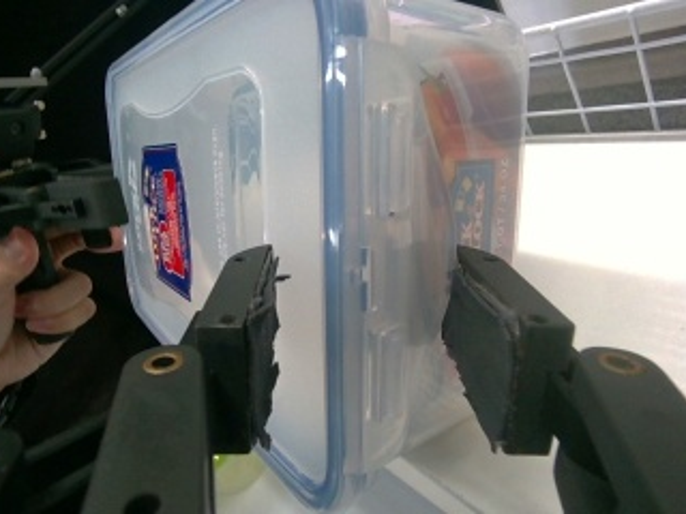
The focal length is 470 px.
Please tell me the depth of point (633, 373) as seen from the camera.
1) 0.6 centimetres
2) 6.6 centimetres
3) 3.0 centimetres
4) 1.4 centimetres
2
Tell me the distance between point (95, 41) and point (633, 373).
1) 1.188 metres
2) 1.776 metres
1
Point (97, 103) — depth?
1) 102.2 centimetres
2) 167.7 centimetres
1
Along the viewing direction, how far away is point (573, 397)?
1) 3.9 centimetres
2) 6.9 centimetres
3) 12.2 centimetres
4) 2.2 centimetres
2
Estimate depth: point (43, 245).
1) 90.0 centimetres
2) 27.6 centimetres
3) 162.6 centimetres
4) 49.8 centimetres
2
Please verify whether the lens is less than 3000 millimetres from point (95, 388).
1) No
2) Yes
2
